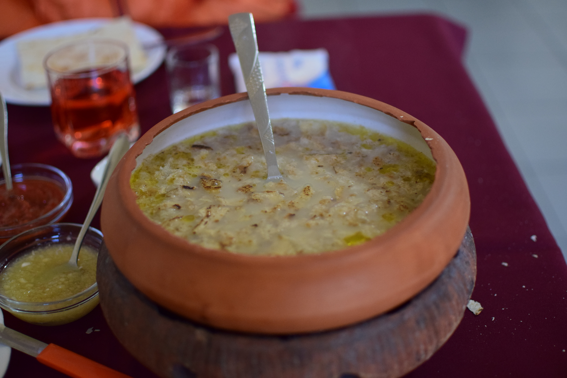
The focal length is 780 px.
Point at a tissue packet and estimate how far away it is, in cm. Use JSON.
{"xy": [288, 69], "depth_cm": 81.4}
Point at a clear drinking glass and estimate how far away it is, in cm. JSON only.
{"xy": [91, 95], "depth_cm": 71.2}
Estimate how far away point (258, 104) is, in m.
0.528
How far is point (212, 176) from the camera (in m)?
0.526
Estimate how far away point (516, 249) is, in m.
0.587
